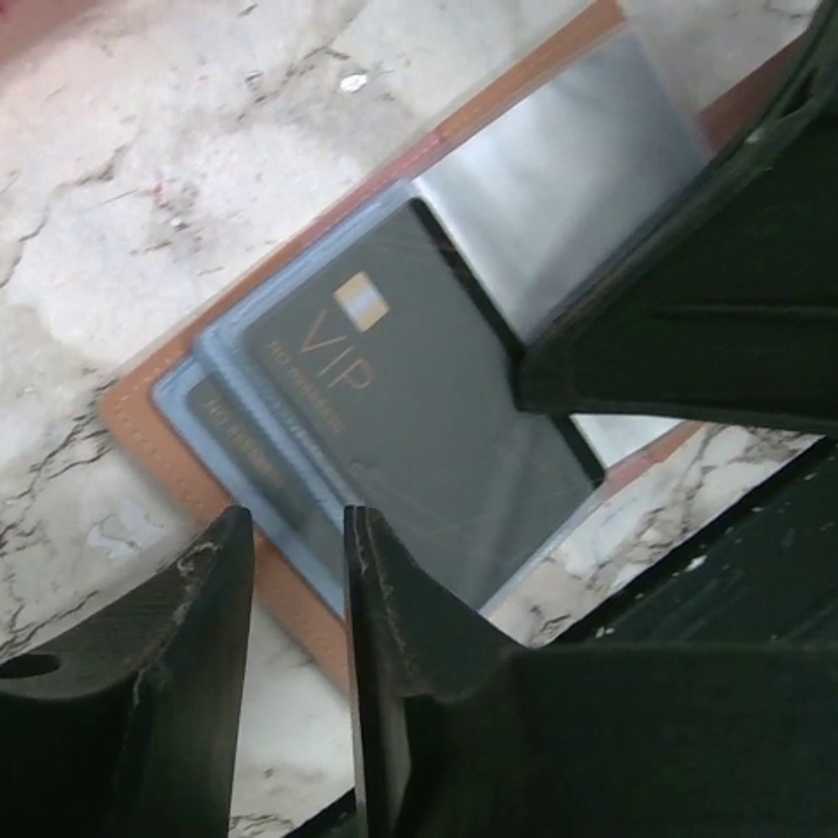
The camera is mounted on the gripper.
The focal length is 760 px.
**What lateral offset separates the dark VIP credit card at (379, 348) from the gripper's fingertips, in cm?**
1.7 centimeters right

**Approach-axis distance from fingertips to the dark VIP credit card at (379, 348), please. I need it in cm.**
4.5 centimeters

